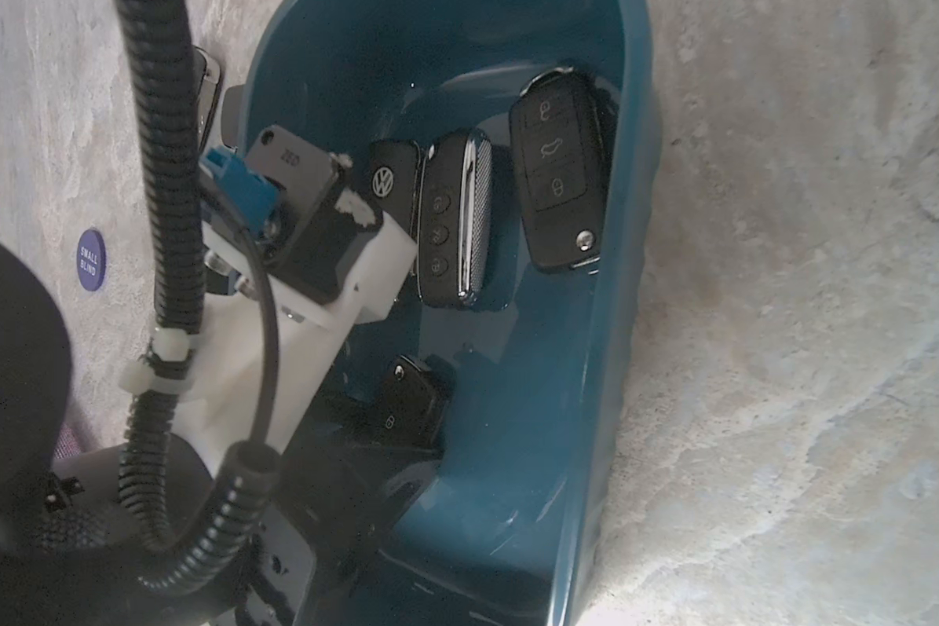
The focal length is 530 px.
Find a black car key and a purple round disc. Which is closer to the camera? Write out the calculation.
Black car key: at (552, 118), depth ≈ 19.1 cm
Purple round disc: at (91, 243), depth ≈ 46.1 cm
Depths: 19.1 < 46.1
Answer: black car key
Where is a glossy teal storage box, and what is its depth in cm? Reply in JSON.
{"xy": [411, 37], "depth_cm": 21.4}
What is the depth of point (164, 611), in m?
0.158
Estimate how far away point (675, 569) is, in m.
0.193
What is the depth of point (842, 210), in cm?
16.1
